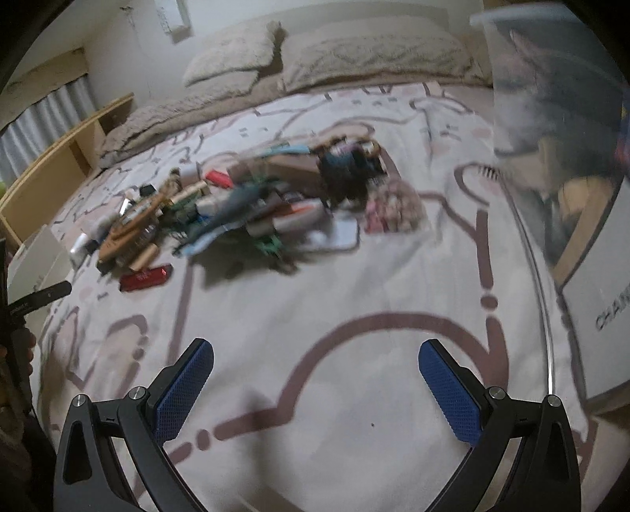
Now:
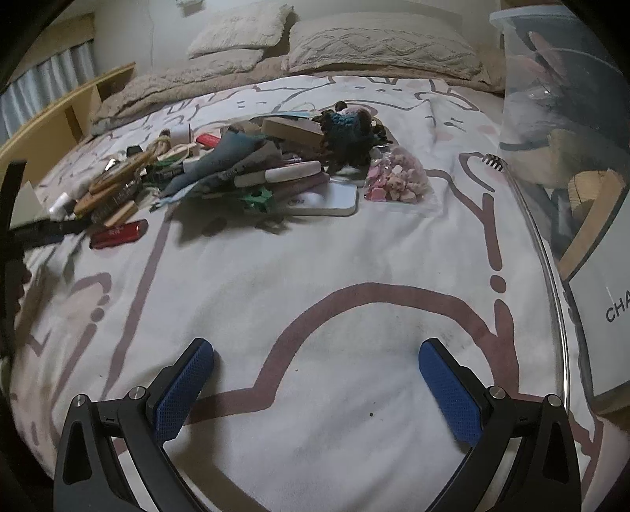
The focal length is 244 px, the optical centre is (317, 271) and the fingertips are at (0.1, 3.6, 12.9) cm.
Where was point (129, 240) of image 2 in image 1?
[157, 283]
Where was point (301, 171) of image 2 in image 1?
[306, 221]
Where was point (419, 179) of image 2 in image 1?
[413, 207]
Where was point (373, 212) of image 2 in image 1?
[372, 245]
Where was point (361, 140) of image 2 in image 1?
[357, 174]
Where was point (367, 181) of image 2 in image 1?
[366, 215]
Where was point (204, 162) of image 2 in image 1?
[218, 212]
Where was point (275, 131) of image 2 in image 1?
[278, 171]
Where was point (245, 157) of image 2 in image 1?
[254, 207]
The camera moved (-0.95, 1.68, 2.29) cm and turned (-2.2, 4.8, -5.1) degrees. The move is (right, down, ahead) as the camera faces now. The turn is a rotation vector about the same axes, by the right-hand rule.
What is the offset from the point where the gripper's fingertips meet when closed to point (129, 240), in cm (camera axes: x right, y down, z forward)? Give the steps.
In image 1: (157, 283)
Lens distortion: too large to triangulate
Estimated depth ≈ 17.2 cm
Right of the camera ≈ -17.1 cm
Down from the camera ≈ -2.8 cm
From the fingertips = (right, down, depth) − fingertips = (-17.1, -2.8, 17.2) − (0.1, 3.6, 12.9) = (-17.2, -6.4, 4.3) cm
Would the fingertips close on that exact spot? no
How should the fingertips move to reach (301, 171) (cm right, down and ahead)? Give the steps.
In image 1: (306, 221)
Lens distortion: too large to triangulate
Estimated depth ≈ 14.8 cm
Right of the camera ≈ -1.0 cm
Down from the camera ≈ -6.4 cm
From the fingertips = (right, down, depth) − fingertips = (-1.0, -6.4, 14.8) − (0.1, 3.6, 12.9) = (-1.1, -10.0, 1.9) cm
Would the fingertips close on that exact spot? no
